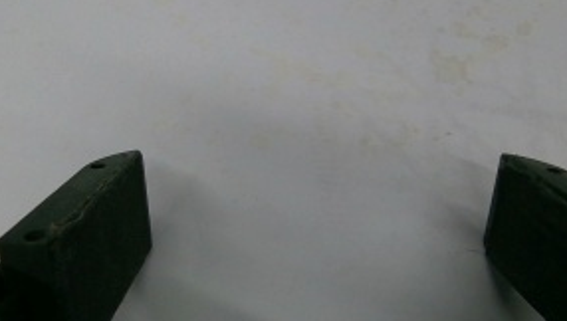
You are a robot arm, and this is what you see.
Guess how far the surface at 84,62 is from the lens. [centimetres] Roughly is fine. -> Approx. 14 cm
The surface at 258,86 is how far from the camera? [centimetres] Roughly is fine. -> Approx. 13 cm
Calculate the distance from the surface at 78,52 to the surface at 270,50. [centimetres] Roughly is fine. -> Approx. 6 cm
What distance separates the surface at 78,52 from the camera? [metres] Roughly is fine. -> Approx. 0.14 m
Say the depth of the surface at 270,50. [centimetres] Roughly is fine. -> Approx. 14 cm
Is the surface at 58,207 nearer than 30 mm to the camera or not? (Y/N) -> N
